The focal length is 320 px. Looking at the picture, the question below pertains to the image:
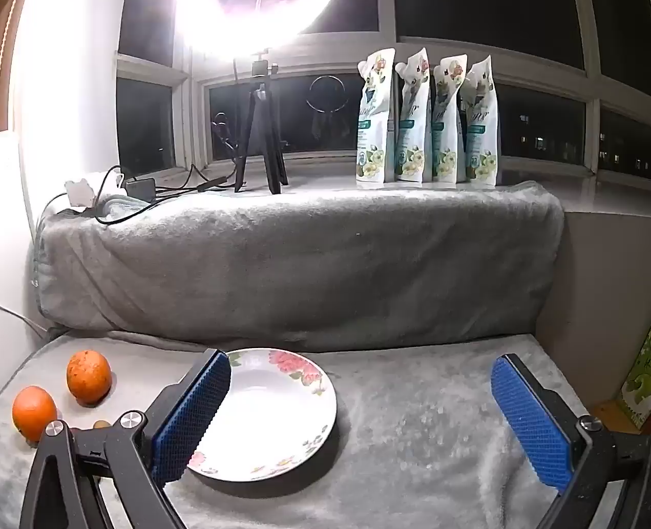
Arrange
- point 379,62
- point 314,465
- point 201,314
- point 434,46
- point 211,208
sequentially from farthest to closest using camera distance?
1. point 434,46
2. point 379,62
3. point 201,314
4. point 211,208
5. point 314,465

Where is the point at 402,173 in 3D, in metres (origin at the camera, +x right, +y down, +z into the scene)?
(0.126, -0.152, 0.498)

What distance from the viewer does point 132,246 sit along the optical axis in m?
0.35

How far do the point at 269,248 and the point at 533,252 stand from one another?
0.32 meters

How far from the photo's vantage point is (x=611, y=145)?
0.87 metres

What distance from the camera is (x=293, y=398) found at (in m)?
0.31

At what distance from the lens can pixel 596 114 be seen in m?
0.82

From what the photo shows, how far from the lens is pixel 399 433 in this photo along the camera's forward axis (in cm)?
26.6

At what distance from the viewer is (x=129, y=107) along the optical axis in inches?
28.68

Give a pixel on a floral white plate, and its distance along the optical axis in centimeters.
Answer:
[274, 414], 29.6 centimeters

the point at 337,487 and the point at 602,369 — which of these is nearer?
the point at 337,487

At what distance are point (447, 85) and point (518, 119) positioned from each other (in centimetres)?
76.3

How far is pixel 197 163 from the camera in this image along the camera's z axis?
1.06 m

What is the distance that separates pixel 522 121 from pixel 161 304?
4.106ft

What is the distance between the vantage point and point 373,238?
0.34 metres

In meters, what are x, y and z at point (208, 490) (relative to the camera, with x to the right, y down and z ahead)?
(-0.110, 0.198, 0.213)

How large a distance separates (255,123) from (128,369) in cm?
39.7

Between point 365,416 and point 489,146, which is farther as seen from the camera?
point 489,146
